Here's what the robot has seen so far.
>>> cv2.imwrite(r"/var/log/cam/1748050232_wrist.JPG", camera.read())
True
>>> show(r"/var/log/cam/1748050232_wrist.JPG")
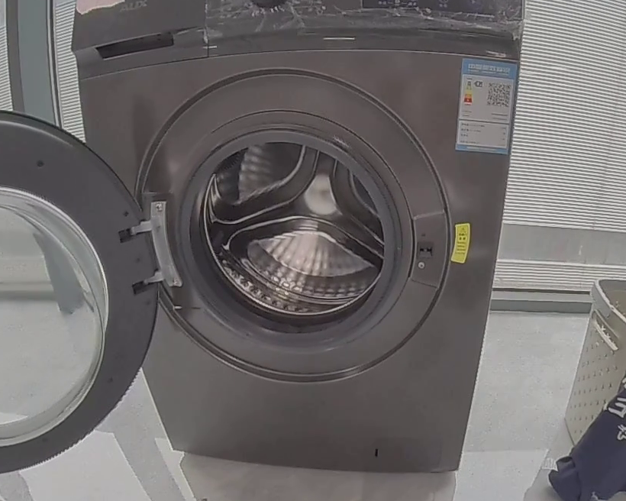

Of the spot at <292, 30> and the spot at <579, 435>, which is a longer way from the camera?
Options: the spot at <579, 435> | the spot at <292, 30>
the spot at <579, 435>
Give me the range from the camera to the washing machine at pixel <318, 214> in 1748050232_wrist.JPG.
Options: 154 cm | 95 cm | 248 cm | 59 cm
59 cm
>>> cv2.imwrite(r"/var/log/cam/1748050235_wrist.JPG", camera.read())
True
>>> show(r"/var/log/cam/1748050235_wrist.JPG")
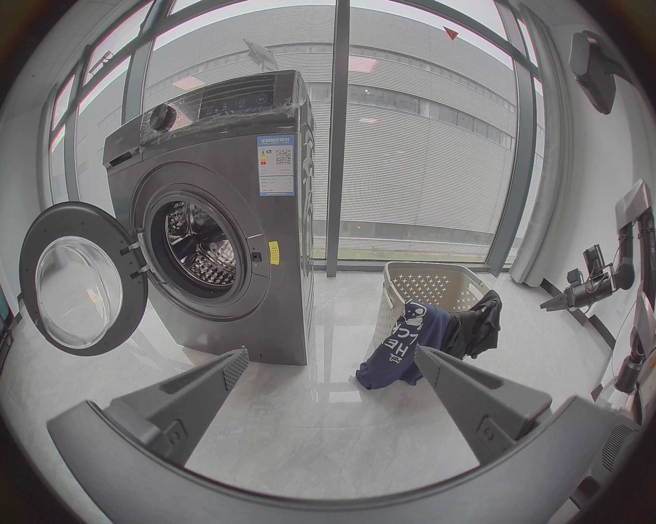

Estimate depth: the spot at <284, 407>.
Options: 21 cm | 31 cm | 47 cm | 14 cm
47 cm
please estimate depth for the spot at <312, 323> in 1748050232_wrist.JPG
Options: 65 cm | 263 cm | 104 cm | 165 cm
65 cm
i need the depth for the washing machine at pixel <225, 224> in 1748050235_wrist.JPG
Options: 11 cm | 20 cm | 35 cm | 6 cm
35 cm
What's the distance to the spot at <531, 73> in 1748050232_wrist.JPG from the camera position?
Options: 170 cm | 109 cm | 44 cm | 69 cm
109 cm
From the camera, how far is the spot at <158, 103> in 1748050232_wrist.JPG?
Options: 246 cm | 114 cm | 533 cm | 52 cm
52 cm
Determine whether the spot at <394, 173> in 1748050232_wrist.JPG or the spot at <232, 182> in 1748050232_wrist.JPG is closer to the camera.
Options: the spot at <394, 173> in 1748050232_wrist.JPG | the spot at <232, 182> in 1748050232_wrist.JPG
the spot at <394, 173> in 1748050232_wrist.JPG
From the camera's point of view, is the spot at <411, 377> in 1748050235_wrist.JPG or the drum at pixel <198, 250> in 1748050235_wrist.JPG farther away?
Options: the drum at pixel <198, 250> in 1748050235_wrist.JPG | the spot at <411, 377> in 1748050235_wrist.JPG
the drum at pixel <198, 250> in 1748050235_wrist.JPG
